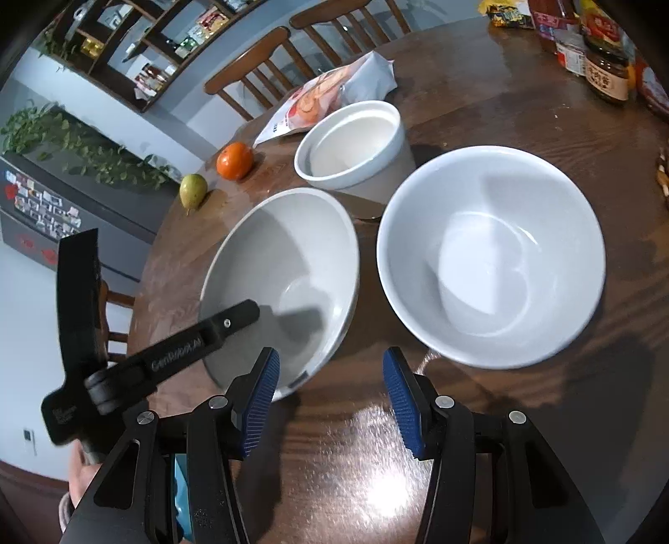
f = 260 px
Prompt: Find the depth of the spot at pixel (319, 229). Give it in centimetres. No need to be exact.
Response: Approx. 18 cm

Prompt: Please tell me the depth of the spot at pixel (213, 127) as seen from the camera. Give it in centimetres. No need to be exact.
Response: Approx. 114 cm

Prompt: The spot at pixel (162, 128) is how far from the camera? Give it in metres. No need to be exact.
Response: Approx. 0.93 m

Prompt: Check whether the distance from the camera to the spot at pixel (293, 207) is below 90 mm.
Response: No

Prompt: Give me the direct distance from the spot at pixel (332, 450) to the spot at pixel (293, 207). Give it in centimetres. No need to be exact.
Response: Approx. 17 cm

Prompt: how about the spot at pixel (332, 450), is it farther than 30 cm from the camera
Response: No

